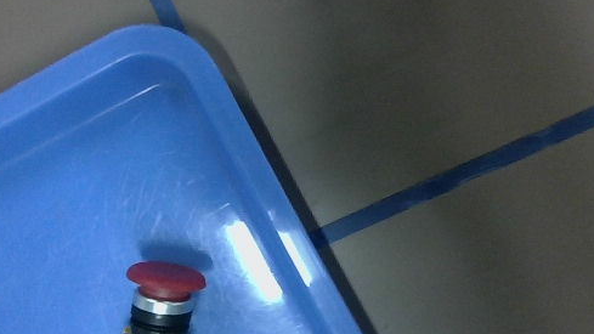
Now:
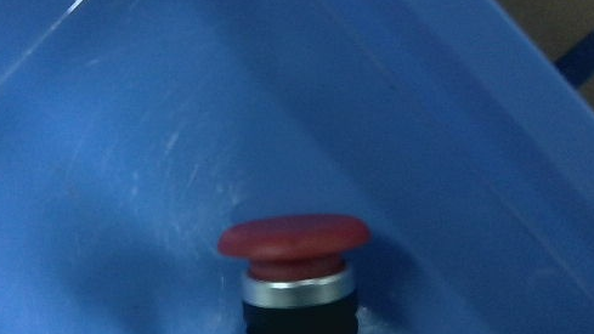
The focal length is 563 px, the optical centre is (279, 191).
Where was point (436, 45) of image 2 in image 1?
[256, 205]
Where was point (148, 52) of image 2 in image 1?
[122, 156]
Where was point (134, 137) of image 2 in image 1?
[102, 198]
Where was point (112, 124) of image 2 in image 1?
[92, 188]
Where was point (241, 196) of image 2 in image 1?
[151, 244]
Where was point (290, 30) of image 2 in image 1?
[199, 167]
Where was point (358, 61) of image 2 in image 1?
[230, 192]
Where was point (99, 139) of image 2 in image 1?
[83, 193]
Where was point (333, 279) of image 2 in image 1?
[179, 303]
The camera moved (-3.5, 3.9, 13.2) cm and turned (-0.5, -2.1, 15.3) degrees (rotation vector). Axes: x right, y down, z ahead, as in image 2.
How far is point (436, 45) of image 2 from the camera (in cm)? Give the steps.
Match in image 1: (256, 205)
Lens distortion: small
Corrected for the turn = (256, 205) rotated by (0.5, 2.1, -15.3) degrees = (280, 203)
Parallax in y = 203 − 45 = 158 px
Pixels from centre = 203 − 191 = 12 px
Depth = (focal length × move down − pixels from centre × move ahead) ÷ parallax = (563 × 3.9 − 12 × 13.2) ÷ 158 = (2195.7 − 158.4) ÷ 158 = 2037.3 ÷ 158 = 12.9 cm
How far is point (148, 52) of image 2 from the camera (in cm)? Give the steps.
Match in image 1: (122, 156)
Lens distortion: small
Corrected for the turn = (122, 156) rotated by (0.5, 2.1, -15.3) degrees = (139, 191)
Parallax in y = 191 − 52 = 139 px
Pixels from centre = 191 − 191 = 0 px
Depth = (focal length × move down − pixels from centre × move ahead) ÷ parallax = (563 × 3.9 − 0 × 13.2) ÷ 139 = (2195.7 − 0) ÷ 139 = 2195.7 ÷ 139 = 15.8 cm
